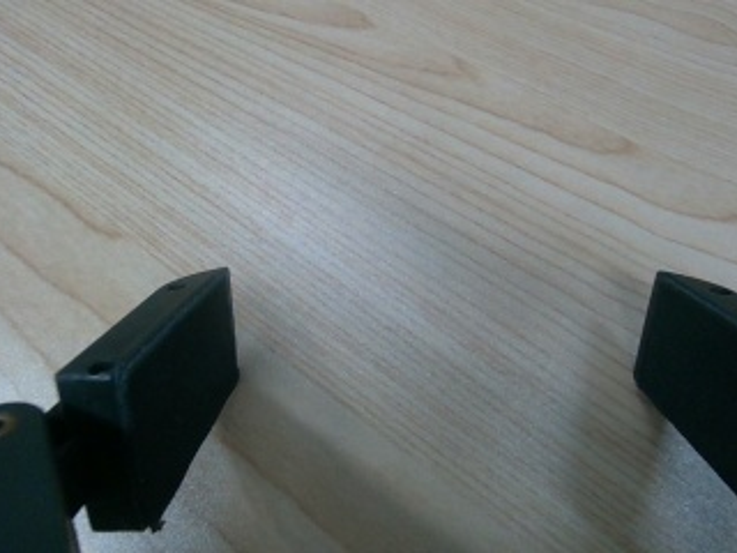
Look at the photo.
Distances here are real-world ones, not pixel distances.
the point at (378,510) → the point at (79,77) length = 14.1 cm
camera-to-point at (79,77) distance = 14.4 cm
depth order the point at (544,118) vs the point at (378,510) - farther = the point at (544,118)
